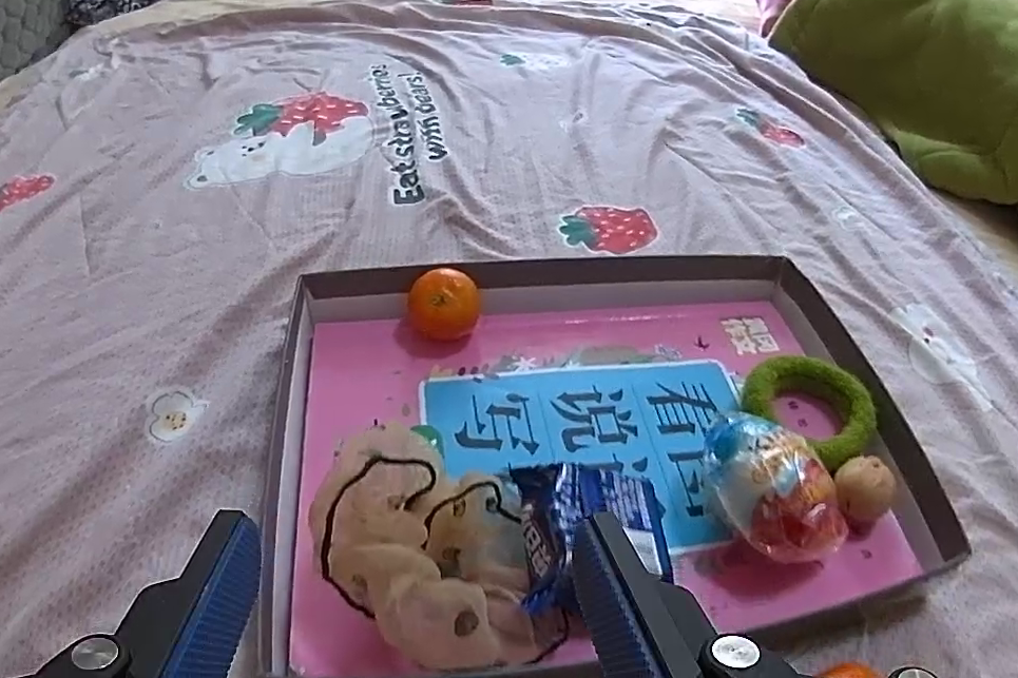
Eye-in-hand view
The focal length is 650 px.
(1) Which border of the frame, right or left, lies furthest from the walnut?
A: right B: left
Solution: B
(2) Suppose you list the objects from nearest to farthest relative to the camera. Is the tangerine seen at 444,303 listed earlier than the wrapped toy egg seen at 776,492?
A: yes B: no
Solution: B
(3) If you rotated the image a full 360 degrees, which side of the beige scrunchie would the wrapped toy egg seen at 776,492 be on, right or left?
A: right B: left
Solution: A
(4) For which would a laser rangefinder at the camera measure a shorter light flight time: the wrapped toy egg seen at 776,492 or the tangerine seen at 444,303?
A: the wrapped toy egg B: the tangerine
Solution: A
(5) To swap the wrapped toy egg seen at 776,492 and the beige scrunchie, which way should someone at the camera slide the beige scrunchie, left or right?
A: right B: left
Solution: A
(6) After spinning the image a half circle, would the walnut lie left or right of centre?
A: right B: left
Solution: B
